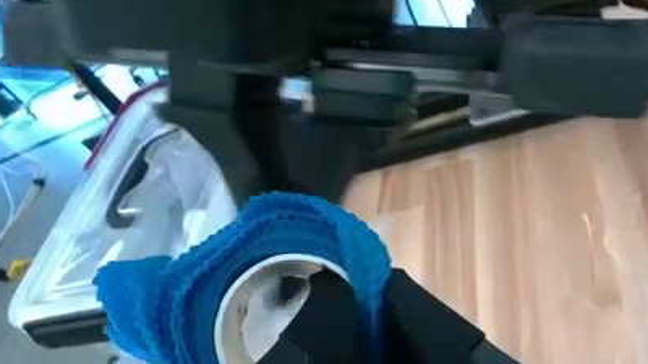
Q1. Please tell me the depth of the spot at pixel (x=611, y=49) as seen from the camera. Use cm. Format: JSON
A1. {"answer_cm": 12.4}

Q2. How much more distant from the viewpoint is the spot at pixel (x=46, y=136) than the spot at pixel (x=83, y=36)? Use cm. Format: JSON
A2. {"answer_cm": 358.5}

Q3. Estimate the camera's range to the spot at pixel (x=590, y=54). Use cm. Format: JSON
A3. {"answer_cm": 12.5}

Q4. How far does the camera sit from the spot at pixel (x=447, y=190)? Use cm. Format: JSON
A4. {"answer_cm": 45.9}

Q5. Less than 800 centimetres between the lens and the spot at pixel (x=67, y=102)? Format: JSON
A5. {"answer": true}

Q6. Based on this photo, what's the distance between the spot at pixel (x=67, y=102) and the spot at pixel (x=83, y=36)? Use cm. Format: JSON
A6. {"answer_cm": 432.4}

